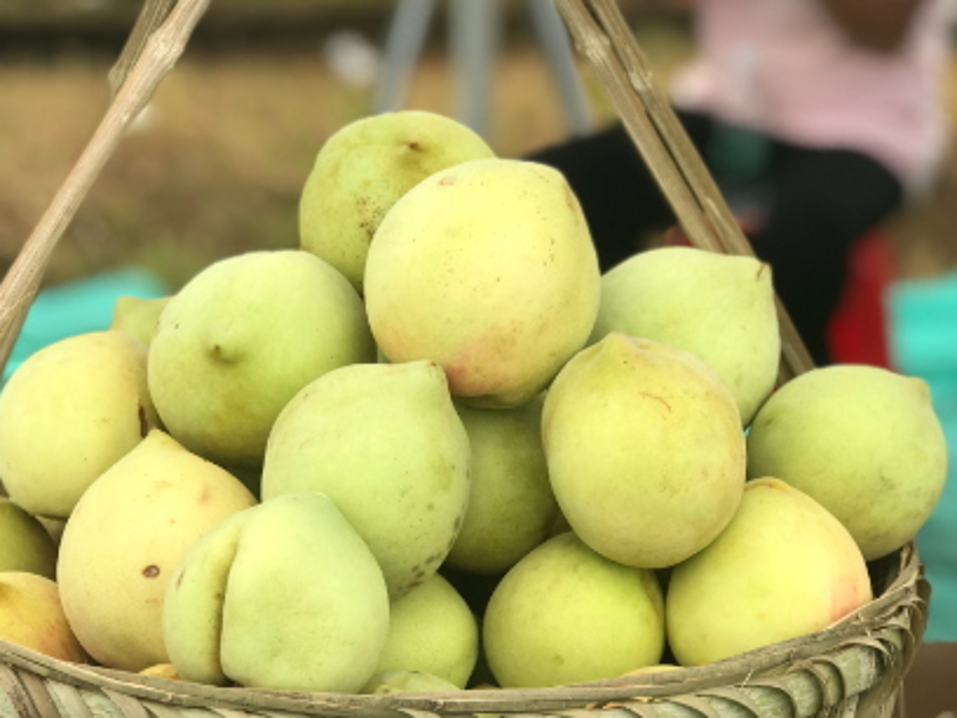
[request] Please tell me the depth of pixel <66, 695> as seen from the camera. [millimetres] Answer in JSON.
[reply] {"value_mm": 523}
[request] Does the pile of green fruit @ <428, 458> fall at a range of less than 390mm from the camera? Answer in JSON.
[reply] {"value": false}
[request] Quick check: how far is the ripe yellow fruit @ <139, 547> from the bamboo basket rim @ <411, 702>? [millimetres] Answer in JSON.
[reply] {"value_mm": 123}
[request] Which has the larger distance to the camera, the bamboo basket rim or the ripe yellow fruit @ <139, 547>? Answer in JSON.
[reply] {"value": "ripe yellow fruit"}
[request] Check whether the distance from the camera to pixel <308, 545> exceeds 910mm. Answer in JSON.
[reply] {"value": false}
